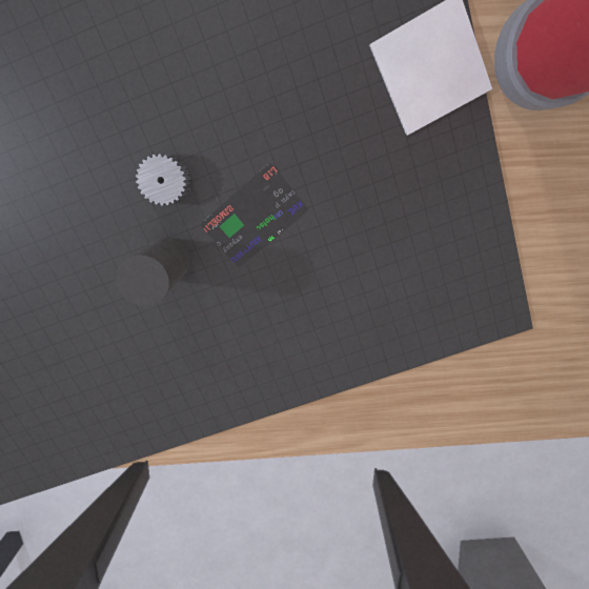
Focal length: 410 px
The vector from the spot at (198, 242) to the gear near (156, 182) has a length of 65 mm.
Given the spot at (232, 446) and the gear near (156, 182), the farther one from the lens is the spot at (232, 446).
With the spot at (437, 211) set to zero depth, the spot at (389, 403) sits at 65 mm.
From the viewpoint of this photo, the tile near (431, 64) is 341 mm away.
